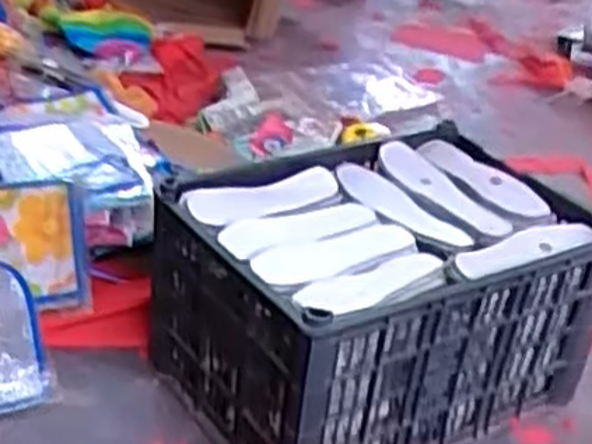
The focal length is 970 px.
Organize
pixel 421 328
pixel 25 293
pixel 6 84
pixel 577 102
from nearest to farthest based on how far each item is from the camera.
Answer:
pixel 421 328 → pixel 25 293 → pixel 6 84 → pixel 577 102

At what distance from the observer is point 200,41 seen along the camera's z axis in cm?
284.1

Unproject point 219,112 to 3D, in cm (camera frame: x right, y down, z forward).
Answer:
(-16.7, -23.6, 210.3)

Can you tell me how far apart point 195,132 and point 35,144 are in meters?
0.395

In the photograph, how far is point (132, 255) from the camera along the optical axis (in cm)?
151.4

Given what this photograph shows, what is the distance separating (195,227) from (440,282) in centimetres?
30.2

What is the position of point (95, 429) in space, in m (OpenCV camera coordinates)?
(-0.256, 0.265, 1.225)

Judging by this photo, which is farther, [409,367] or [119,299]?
[119,299]

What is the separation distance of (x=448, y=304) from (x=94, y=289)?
2.099 feet

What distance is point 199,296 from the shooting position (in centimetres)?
118.9

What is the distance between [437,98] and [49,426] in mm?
1337

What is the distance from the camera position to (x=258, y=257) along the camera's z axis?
1141 millimetres

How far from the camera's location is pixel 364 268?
108.9 cm

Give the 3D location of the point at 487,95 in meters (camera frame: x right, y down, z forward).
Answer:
(0.448, -0.294, 2.282)

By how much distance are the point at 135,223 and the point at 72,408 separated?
364 mm

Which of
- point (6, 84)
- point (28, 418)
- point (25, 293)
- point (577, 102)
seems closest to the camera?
point (28, 418)

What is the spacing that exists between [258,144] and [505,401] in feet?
2.910

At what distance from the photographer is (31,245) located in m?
1.468

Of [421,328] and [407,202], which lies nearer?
[421,328]

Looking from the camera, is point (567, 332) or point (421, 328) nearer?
point (421, 328)

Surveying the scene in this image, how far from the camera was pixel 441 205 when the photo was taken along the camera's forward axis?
4.274ft

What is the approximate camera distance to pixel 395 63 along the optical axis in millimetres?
2516

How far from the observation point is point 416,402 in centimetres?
114.5
